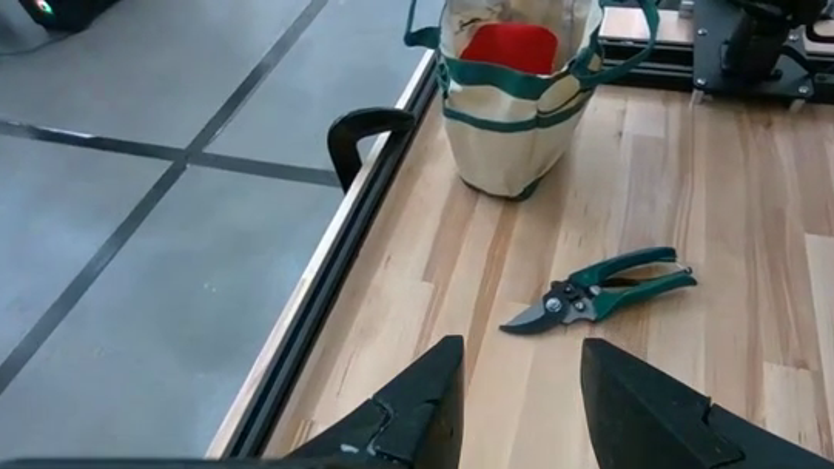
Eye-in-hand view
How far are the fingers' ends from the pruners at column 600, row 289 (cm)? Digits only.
33.6
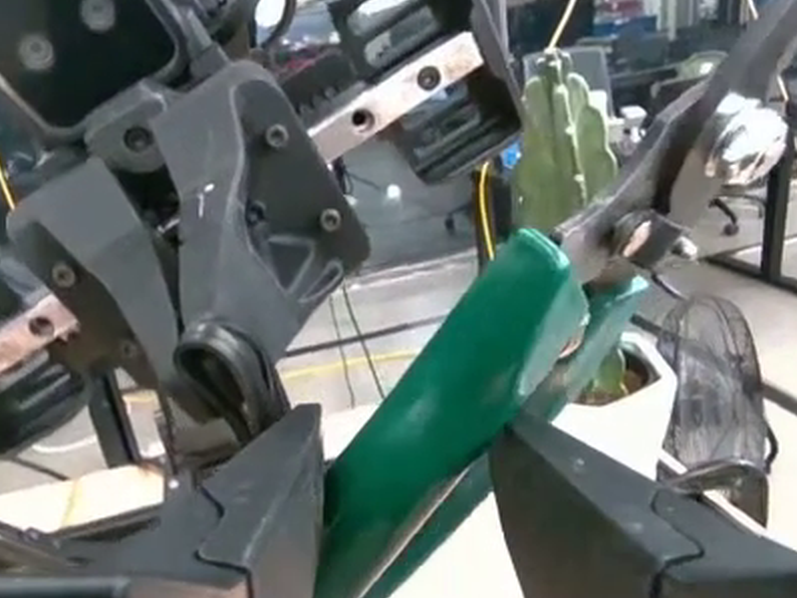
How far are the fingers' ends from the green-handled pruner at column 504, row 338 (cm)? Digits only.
2.5
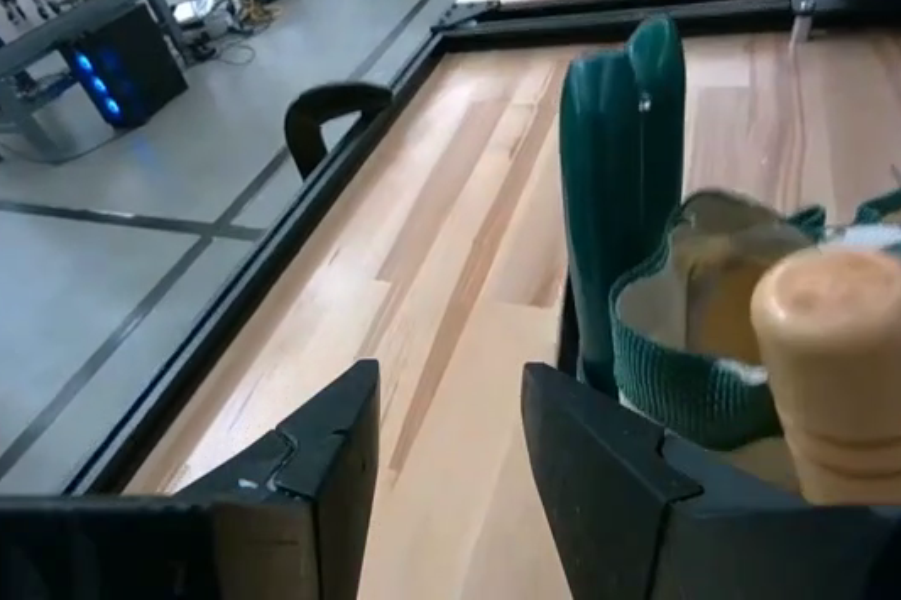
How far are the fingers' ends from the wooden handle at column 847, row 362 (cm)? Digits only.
6.4
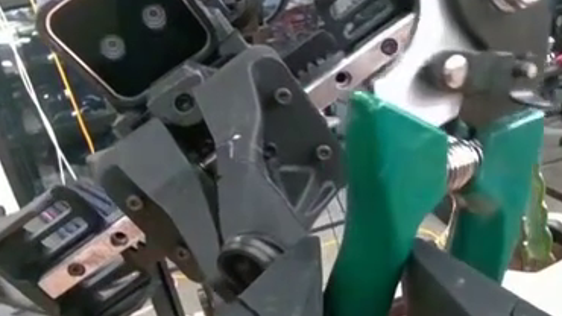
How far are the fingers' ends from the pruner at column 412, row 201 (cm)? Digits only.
1.9
